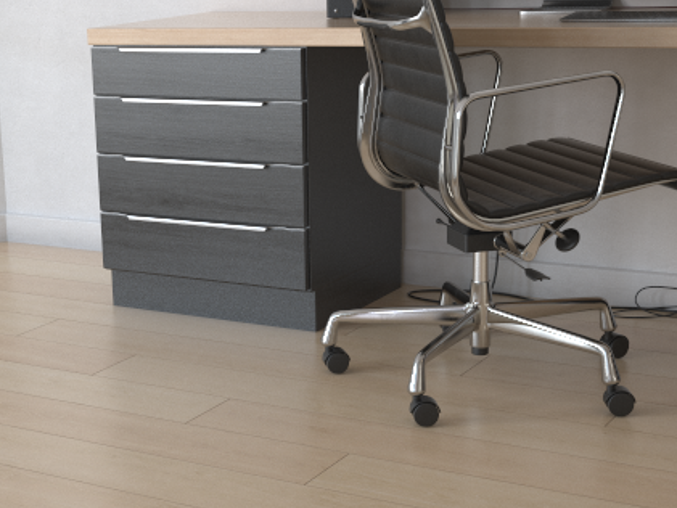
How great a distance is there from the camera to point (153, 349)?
135 inches

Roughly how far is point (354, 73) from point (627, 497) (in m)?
1.46

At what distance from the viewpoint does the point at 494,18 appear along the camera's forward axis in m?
3.43

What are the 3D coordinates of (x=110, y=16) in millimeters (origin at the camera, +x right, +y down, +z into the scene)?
(-695, -724, 4323)

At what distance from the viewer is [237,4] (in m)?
4.11

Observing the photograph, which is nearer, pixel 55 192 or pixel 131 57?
pixel 131 57

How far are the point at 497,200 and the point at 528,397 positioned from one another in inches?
17.4

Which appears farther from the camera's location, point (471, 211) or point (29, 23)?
point (29, 23)

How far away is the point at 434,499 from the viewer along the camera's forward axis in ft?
8.29

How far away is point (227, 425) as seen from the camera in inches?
114

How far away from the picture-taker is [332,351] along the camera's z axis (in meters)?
3.22

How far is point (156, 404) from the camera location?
3.03 meters

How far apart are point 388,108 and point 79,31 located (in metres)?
1.56

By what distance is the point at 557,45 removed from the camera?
3.10 m

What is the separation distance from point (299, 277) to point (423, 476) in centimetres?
97

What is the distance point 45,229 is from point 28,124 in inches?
13.6

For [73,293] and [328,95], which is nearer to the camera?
[328,95]

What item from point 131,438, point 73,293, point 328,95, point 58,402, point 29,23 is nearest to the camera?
point 131,438

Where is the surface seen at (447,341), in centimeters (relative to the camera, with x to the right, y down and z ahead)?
(22, 18, 298)

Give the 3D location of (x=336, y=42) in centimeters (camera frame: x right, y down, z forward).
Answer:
(-1, -49, 333)

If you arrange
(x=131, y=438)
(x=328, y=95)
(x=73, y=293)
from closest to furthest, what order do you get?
(x=131, y=438) < (x=328, y=95) < (x=73, y=293)

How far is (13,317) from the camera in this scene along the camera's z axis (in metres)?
3.74

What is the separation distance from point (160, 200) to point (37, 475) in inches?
45.8
